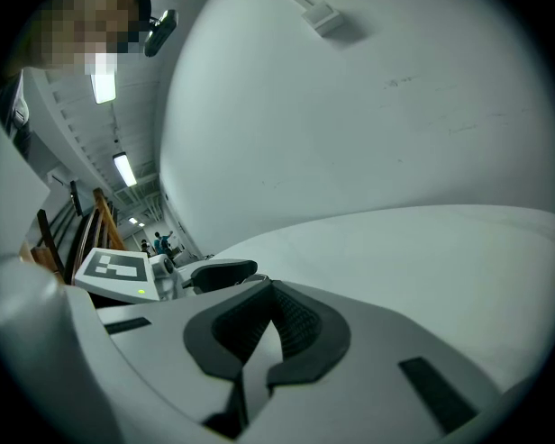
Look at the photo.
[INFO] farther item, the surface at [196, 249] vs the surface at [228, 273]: The surface at [196, 249]
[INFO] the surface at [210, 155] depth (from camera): 75 cm
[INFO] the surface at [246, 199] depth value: 74 cm
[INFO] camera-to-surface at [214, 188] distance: 90 cm
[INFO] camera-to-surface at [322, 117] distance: 33 cm
